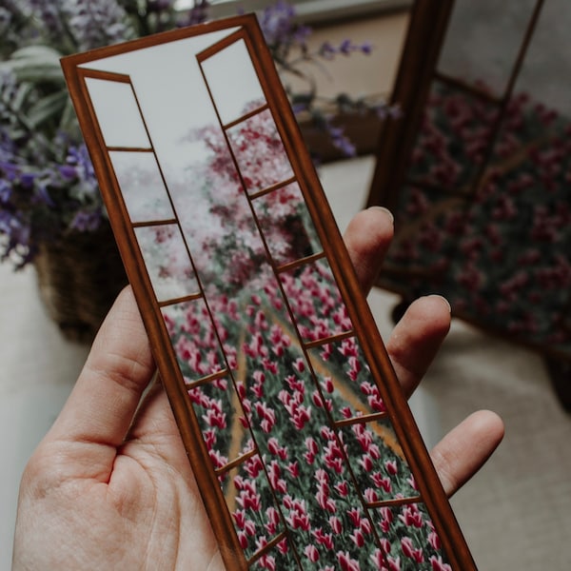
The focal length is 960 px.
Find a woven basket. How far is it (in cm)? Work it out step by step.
Location: (80, 280)
Edges: (71, 339), (87, 232)
Size in pixels = sqrt((87 - 71)^2 + (339 - 232)^2) = 108 px
Actual size ≈ 9.0 cm
Depth = focal length * actual size / size in pixels = 960 * 9.0 / 108 = 80.0 cm
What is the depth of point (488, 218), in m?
0.94
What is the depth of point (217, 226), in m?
0.65
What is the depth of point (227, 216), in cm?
65.5
